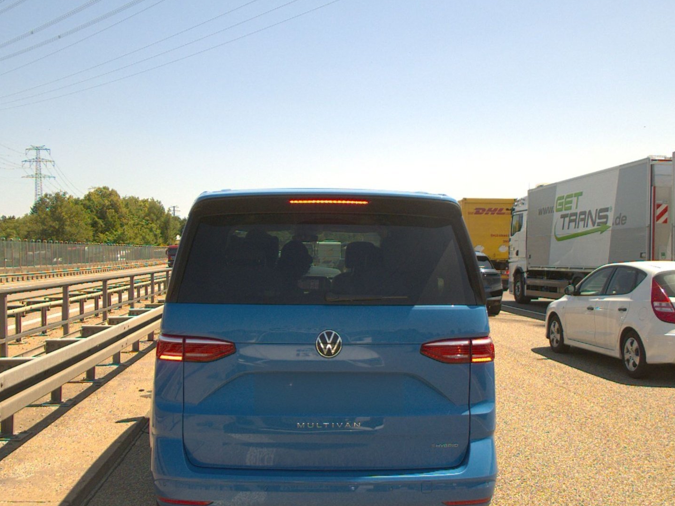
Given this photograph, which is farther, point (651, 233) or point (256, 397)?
point (651, 233)

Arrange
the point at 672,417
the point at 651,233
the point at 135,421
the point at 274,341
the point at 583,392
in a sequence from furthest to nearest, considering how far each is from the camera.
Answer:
the point at 651,233
the point at 583,392
the point at 672,417
the point at 135,421
the point at 274,341

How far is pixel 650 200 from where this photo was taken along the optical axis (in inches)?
676

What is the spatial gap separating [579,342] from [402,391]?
29.2 feet

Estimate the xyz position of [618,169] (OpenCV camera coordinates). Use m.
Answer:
(6.81, -1.94, 18.91)

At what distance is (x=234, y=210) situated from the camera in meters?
3.78

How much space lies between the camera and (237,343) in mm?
3675

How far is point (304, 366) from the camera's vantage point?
3.74 m

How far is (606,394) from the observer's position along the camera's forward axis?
8.85 m

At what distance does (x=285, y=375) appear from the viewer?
3747mm

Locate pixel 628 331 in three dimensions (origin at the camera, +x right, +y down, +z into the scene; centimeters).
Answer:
(391, 101, 1049)

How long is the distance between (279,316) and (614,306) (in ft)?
27.0

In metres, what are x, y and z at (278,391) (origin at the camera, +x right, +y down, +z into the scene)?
(-0.29, 0.66, 3.77)

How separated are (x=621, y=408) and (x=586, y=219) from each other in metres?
13.4

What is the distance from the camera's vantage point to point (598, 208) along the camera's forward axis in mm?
19918

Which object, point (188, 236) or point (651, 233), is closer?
point (188, 236)

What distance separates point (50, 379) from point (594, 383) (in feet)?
21.5

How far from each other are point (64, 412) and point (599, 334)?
7.70m

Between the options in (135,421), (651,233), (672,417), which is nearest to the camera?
(135,421)

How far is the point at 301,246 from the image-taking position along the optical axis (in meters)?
4.37

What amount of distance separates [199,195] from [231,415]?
1.06 metres

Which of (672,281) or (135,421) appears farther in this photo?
(672,281)

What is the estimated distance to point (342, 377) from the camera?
3.81 metres
